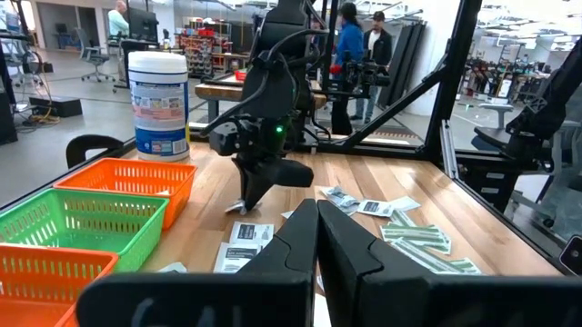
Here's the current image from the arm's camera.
Measured along the approach axis, the fingertips are short of the orange basket at 47,273 by 11.8cm.
The TCP must translate sideways to align with the orange basket at 47,273, by 23.4cm to the left.
Measured left/right from the fingertips, the green basket at 89,221 sits 27.2cm to the left.
In the pointing direction, the distance still to close between the jaws and the green basket at 89,221 is 22.9cm.
